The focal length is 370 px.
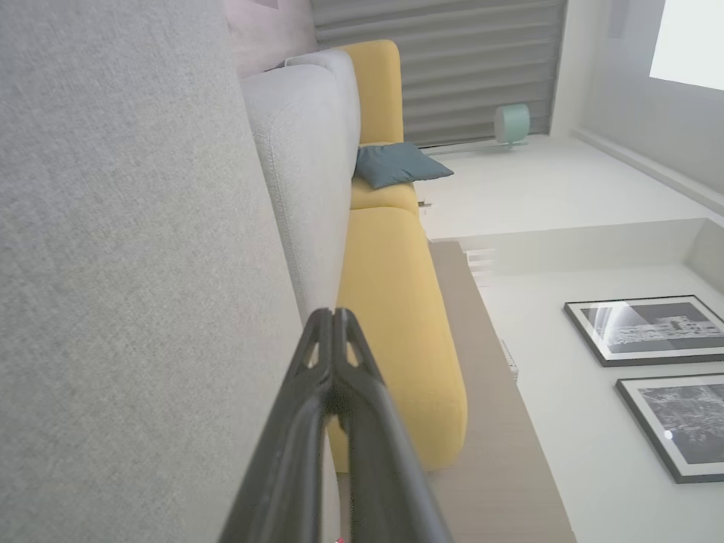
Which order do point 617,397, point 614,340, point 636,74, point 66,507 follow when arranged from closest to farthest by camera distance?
1. point 66,507
2. point 617,397
3. point 614,340
4. point 636,74

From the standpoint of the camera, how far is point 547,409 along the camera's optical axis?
4.705 feet

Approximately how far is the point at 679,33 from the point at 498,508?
306.9cm

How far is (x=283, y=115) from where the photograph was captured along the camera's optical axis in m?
0.664

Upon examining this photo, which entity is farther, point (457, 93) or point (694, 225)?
point (457, 93)

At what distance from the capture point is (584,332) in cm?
174.4

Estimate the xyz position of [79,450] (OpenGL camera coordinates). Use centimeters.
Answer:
(-12.0, -7.6, -14.0)

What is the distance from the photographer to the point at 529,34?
129.89 inches

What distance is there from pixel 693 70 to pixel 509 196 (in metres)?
1.286

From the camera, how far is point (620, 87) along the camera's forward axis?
303.6 cm

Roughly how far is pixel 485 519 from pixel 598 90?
12.169 feet

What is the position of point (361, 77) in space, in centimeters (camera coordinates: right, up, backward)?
(-0.6, 136.2, -263.0)

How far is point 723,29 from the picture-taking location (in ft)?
6.903

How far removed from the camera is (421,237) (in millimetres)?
1553

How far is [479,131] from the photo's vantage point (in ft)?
12.212

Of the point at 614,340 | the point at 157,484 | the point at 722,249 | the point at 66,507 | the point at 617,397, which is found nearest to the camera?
the point at 66,507

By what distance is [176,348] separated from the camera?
20.7cm

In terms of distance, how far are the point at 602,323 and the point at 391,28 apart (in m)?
2.924

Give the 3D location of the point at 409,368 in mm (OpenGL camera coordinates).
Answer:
(114, -232, -884)

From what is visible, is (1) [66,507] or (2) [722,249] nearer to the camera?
(1) [66,507]

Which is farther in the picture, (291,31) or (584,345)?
(291,31)

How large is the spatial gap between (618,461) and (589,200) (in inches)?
64.06

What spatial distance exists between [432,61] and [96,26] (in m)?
3.759
